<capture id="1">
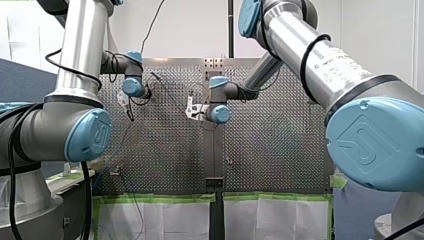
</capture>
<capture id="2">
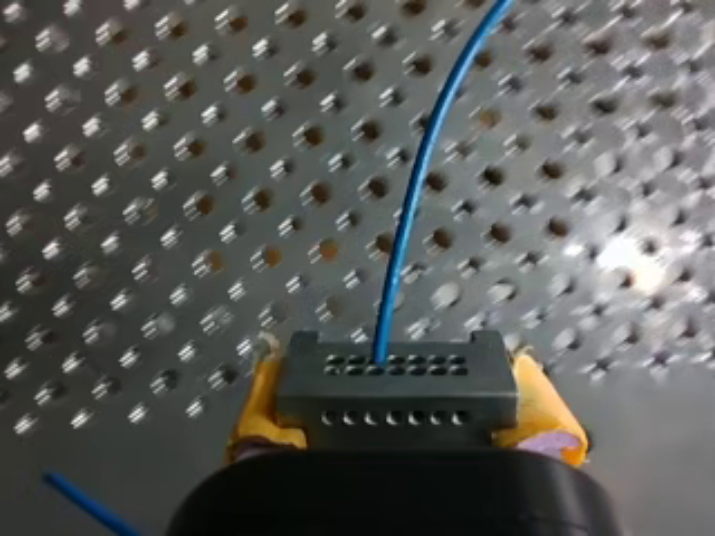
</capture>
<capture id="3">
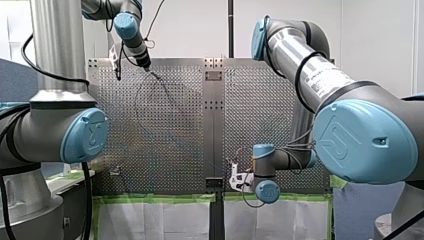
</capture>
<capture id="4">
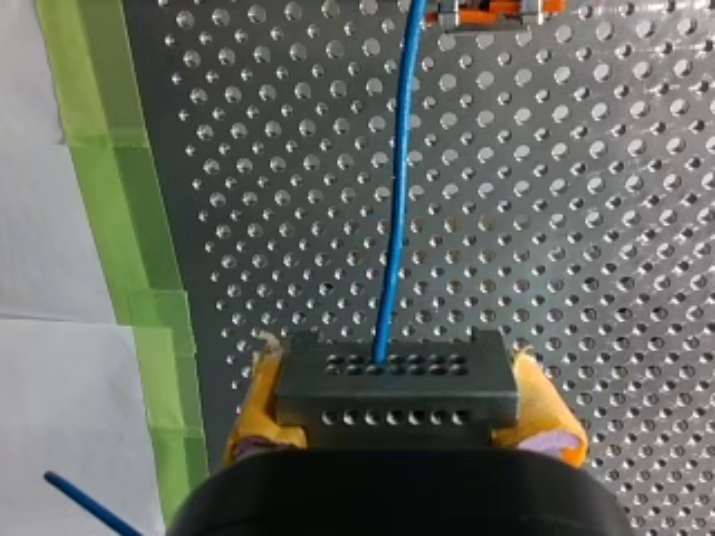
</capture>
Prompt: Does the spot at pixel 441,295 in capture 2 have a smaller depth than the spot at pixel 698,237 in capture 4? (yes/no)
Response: Yes.

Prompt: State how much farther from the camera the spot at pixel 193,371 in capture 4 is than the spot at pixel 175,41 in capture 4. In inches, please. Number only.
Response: 3.3

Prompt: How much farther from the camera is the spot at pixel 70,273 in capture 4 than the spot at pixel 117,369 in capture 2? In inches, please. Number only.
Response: 8.3

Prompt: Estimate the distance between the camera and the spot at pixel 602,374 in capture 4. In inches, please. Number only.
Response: 16.4

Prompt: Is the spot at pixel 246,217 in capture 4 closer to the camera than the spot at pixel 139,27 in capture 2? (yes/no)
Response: No.

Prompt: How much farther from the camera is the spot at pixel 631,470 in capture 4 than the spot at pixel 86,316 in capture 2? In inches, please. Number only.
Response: 8.1

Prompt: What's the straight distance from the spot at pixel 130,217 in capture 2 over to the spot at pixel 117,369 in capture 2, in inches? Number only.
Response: 2.1

